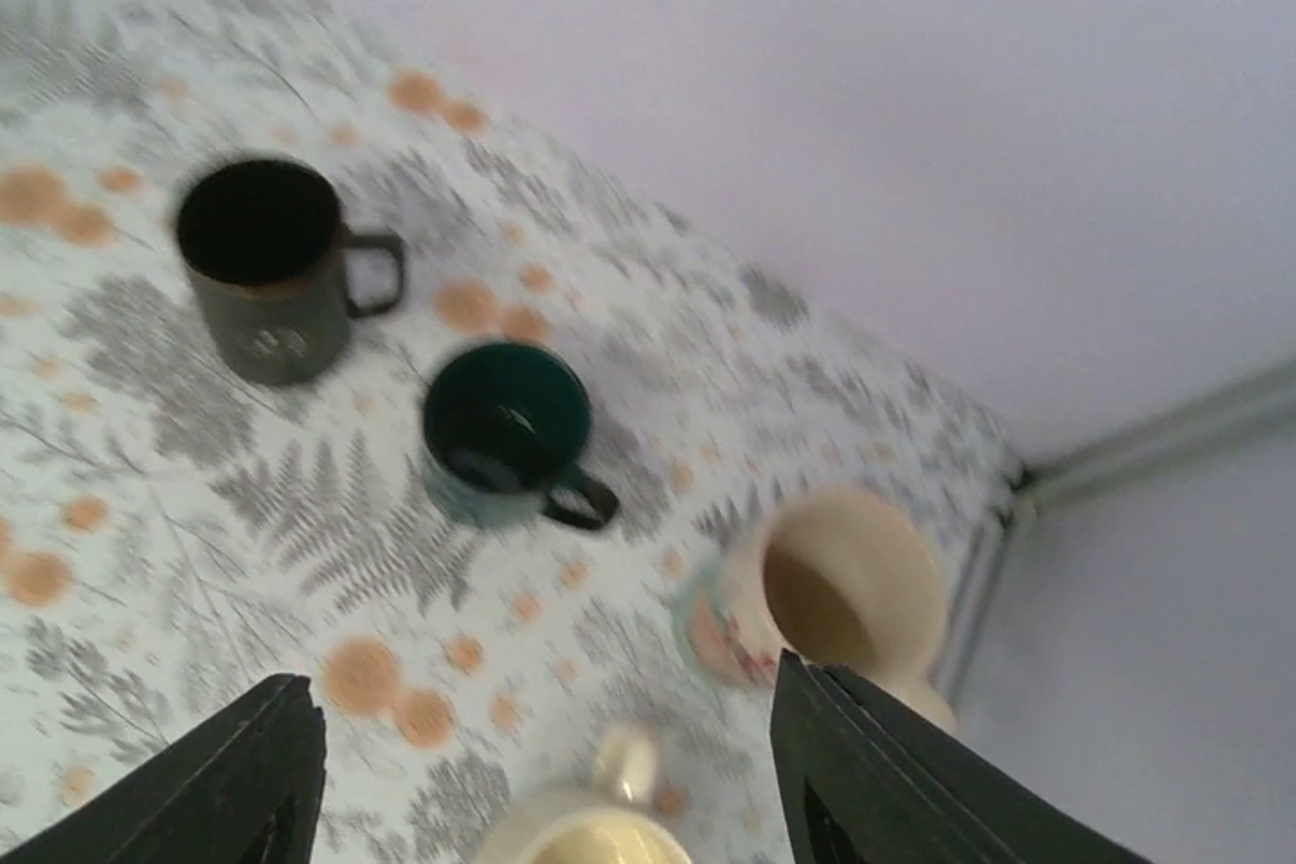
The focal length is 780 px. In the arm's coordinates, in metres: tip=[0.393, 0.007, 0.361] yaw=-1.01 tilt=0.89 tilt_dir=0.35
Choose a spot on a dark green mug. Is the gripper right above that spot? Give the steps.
Dark green mug: at (506, 400)
Going straight down, the gripper lands at: (412, 768)
Error right in the image ≈ 0.037 m
Error up in the image ≈ 0.200 m
Image right, in the arm's axes = (cos(yaw), sin(yaw)) = (cos(-1.01), sin(-1.01)) = (0.532, -0.847)
Image up, in the arm's axes = (-sin(yaw), cos(yaw)) = (0.847, 0.532)
Move = error right × image right + error up × image up = 0.037 × (0.532, -0.847) + 0.200 × (0.847, 0.532) = (0.189, 0.075) m
New position = tip + move = (0.393, 0.007) + (0.189, 0.075) = (0.582, 0.082) m
Length of the move = √(0.189² + 0.075²) = 0.203 m
Lined up (within 0.02 m)? 0.203 ≥ 0.02, so no
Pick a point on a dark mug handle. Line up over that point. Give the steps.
Dark mug handle: at (386, 242)
Going straight down, the gripper lands at: (412, 768)
Error right in the image ≈ -0.040 m
Error up in the image ≈ 0.256 m
Image right, in the arm's axes = (cos(yaw), sin(yaw)) = (cos(-1.01), sin(-1.01)) = (0.532, -0.847)
Image up, in the arm's axes = (-sin(yaw), cos(yaw)) = (0.847, 0.532)
Move = error right × image right + error up × image up = -0.040 × (0.532, -0.847) + 0.256 × (0.847, 0.532) = (0.196, 0.170) m
New position = tip + move = (0.393, 0.007) + (0.196, 0.170) = (0.589, 0.177) m
Length of the move = √(0.196² + 0.170²) = 0.259 m
Lined up to begin with (within 0.02 m)? 0.259 ≥ 0.02, so no
